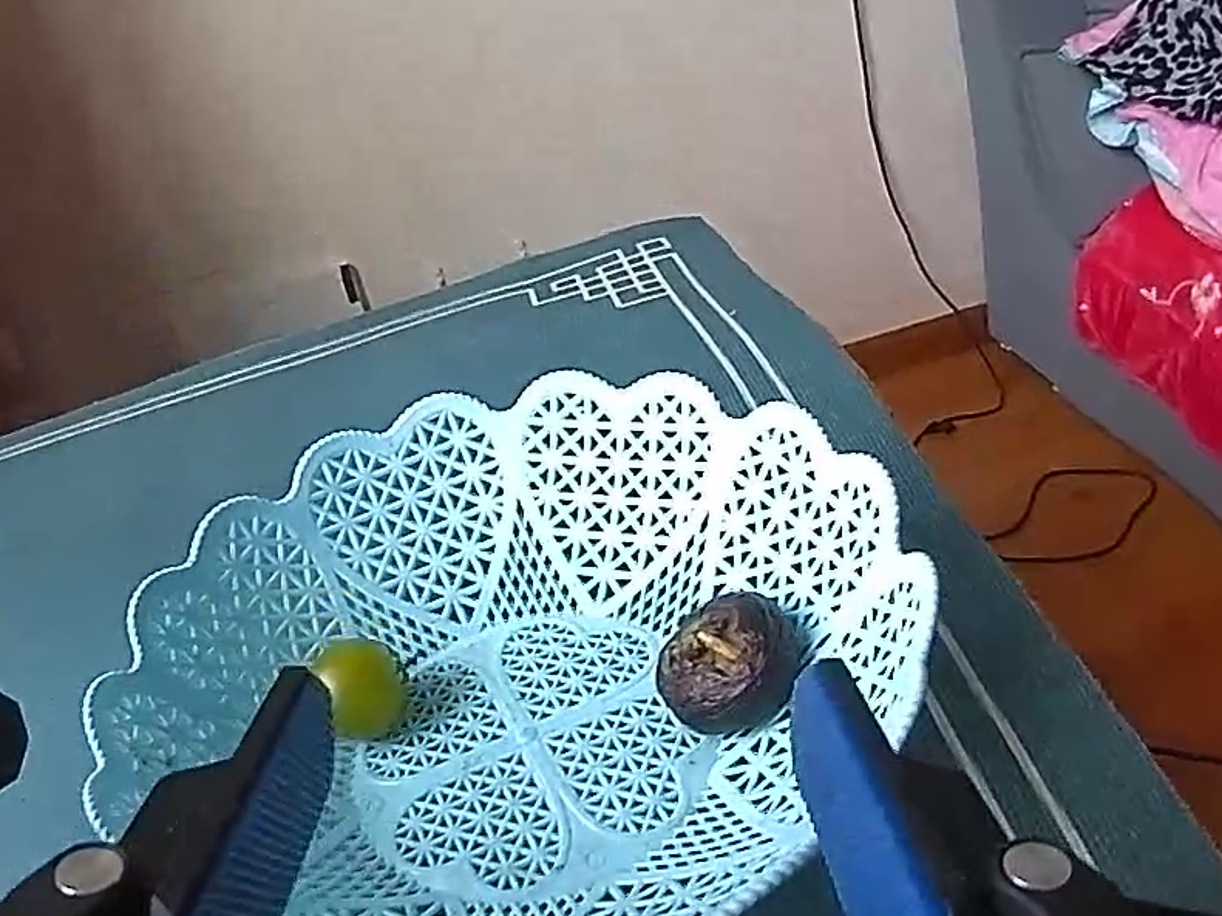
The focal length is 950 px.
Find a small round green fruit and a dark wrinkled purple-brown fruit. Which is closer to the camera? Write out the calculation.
Small round green fruit: at (362, 688), depth ≈ 26.1 cm
Dark wrinkled purple-brown fruit: at (720, 683), depth ≈ 23.1 cm
Depths: 23.1 < 26.1
Answer: dark wrinkled purple-brown fruit
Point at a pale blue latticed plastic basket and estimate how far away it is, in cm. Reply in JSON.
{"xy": [572, 468], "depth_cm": 31.9}
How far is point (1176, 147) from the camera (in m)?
1.106
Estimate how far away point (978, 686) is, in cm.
24.1
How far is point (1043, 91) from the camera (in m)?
1.330
